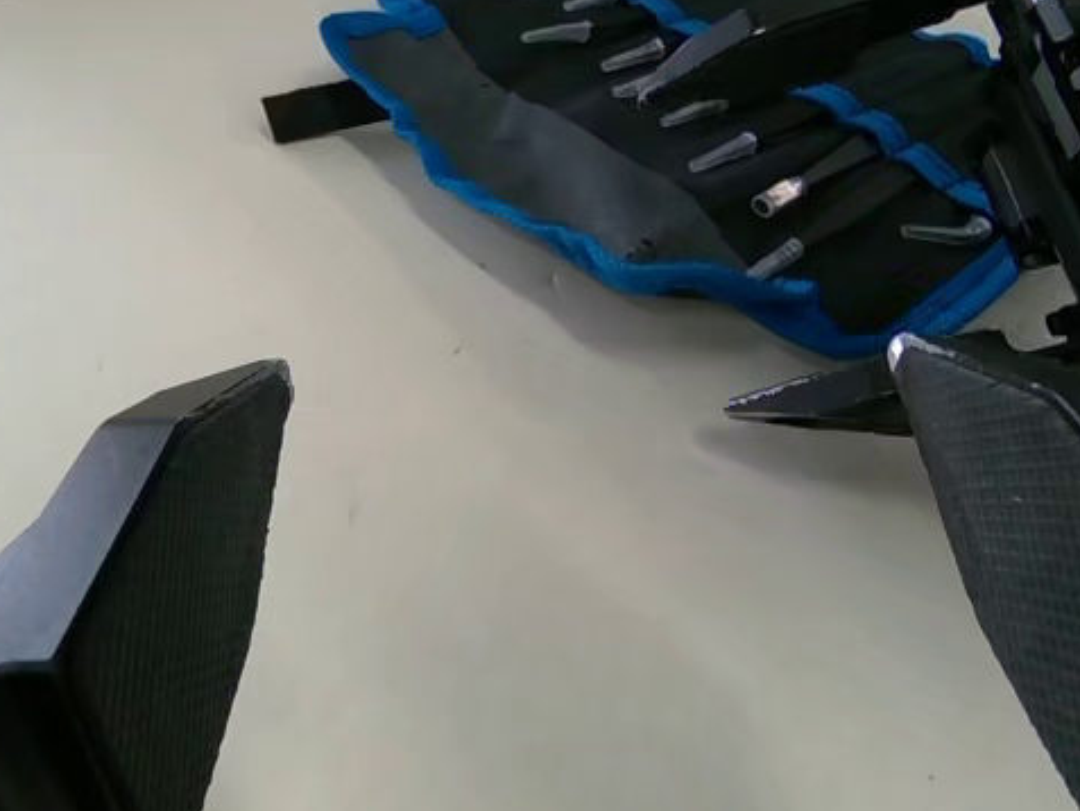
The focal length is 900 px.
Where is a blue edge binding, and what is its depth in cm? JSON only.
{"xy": [786, 304], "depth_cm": 20.6}
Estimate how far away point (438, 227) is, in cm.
23.1
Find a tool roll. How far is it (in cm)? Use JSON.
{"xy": [825, 209], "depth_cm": 23.1}
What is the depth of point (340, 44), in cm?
26.2
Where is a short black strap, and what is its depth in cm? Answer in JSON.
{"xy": [313, 112], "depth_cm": 25.7}
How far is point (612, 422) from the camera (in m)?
0.189
